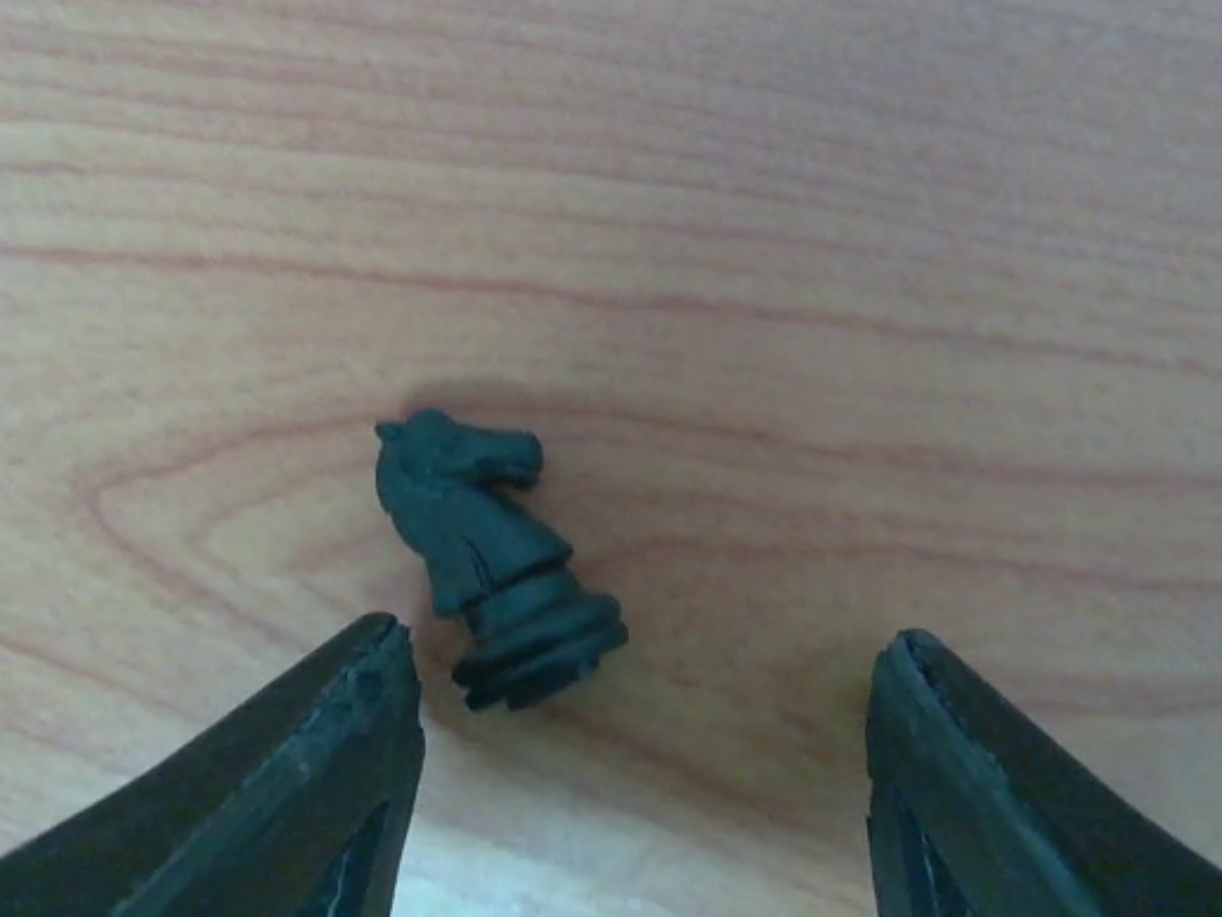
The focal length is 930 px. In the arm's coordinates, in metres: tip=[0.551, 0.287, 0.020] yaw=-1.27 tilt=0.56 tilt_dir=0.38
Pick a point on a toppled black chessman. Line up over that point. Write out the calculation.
Toppled black chessman: at (495, 561)
Where the gripper would land: (655, 652)
Gap right in the image ≈ -0.015 m
Gap up in the image ≈ 0.011 m
Image right, in the arm's axes = (cos(yaw), sin(yaw)) = (cos(-1.27), sin(-1.27)) = (0.296, -0.955)
Image up, in the arm's axes = (-sin(yaw), cos(yaw)) = (0.955, 0.296)
Move = gap right × image right + gap up × image up = -0.015 × (0.296, -0.955) + 0.011 × (0.955, 0.296) = (0.006, 0.018) m
Target = tip + move = (0.551, 0.287) + (0.006, 0.018) = (0.557, 0.305) m
Distance to move = √(0.006² + 0.018²) = 0.019 m
Already lined up (within 0.02 m)? 0.019 < 0.02, so yes
